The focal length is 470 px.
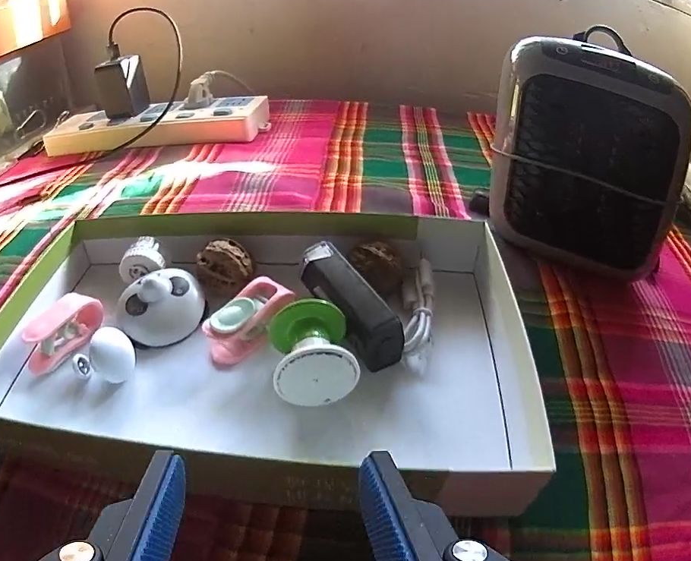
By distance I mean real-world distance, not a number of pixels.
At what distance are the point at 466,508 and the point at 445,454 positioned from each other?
2.9 centimetres

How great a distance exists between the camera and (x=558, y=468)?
0.550 ft

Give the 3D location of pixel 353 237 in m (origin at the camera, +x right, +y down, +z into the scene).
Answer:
(0.005, -0.023, 0.251)

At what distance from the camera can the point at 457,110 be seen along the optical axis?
1.681 ft

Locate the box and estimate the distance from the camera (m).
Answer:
[526, 367], 0.170 m

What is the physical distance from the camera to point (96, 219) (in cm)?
24.9

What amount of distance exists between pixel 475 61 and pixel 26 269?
528 millimetres

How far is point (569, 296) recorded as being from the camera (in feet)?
0.82

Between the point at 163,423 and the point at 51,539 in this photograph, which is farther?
the point at 163,423

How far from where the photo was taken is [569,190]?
241 millimetres

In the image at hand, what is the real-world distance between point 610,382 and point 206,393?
195mm

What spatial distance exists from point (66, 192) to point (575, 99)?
15.68 inches

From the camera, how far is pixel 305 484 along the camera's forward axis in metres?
0.14

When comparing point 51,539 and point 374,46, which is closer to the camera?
point 51,539

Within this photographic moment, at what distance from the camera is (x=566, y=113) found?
8.70 inches

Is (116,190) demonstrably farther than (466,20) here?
No

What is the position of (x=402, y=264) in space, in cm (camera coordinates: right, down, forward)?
(2.9, -0.8, 23.9)

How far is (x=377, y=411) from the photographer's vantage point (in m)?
0.19
